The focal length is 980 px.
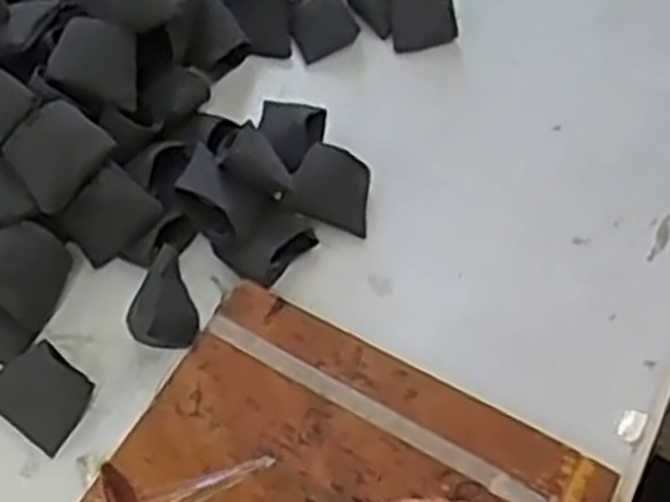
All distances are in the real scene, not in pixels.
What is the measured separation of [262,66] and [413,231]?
0.440 feet

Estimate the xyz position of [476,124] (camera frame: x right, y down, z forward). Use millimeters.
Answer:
(73, -66, 513)

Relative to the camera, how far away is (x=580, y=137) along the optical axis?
1.666 feet

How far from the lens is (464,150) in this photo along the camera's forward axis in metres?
0.502

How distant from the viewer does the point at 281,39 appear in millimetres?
528

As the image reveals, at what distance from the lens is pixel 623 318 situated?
1.482 feet

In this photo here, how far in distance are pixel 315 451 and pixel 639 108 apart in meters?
0.266

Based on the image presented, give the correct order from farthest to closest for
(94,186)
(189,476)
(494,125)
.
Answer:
(494,125), (94,186), (189,476)

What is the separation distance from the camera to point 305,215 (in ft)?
1.503

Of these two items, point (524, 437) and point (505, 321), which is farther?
point (505, 321)

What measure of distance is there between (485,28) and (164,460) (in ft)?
1.010

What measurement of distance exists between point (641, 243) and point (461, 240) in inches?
3.37

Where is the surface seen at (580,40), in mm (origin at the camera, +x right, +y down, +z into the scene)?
(139, -119, 561)

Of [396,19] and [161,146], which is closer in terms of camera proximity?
[161,146]

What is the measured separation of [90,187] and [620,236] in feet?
0.822

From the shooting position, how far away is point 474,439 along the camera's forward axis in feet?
1.323

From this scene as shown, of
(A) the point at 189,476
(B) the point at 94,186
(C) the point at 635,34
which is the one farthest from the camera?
(C) the point at 635,34

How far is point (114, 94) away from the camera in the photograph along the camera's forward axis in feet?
1.453

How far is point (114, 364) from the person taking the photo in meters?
0.427

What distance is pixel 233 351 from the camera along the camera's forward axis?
1.371 ft

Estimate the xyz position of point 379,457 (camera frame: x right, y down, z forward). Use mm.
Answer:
(18, 83, 398)

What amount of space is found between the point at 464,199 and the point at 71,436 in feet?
0.715

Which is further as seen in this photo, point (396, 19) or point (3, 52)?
point (396, 19)
